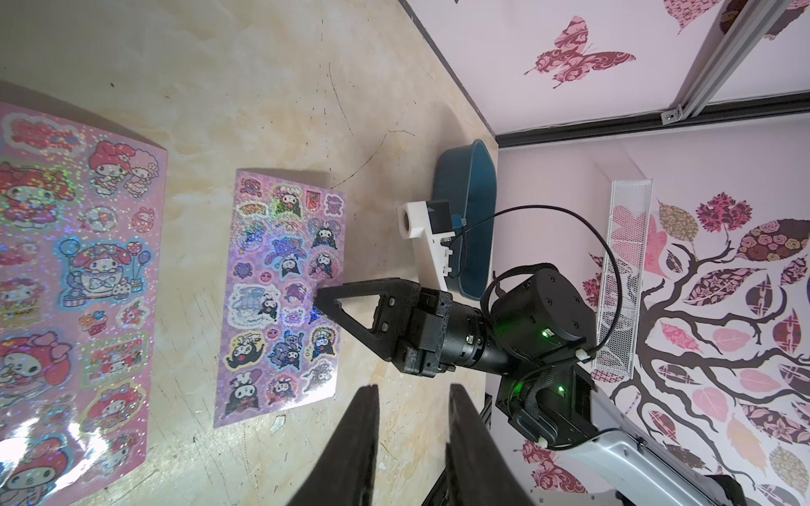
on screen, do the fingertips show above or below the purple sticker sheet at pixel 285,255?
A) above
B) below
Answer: B
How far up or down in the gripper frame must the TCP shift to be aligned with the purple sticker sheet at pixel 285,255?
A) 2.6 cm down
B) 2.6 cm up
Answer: A
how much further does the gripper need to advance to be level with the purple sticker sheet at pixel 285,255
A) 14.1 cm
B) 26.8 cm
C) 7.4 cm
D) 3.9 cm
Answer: A
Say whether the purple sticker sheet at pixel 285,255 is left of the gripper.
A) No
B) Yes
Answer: B
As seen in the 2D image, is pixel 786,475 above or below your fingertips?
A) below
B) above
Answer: A
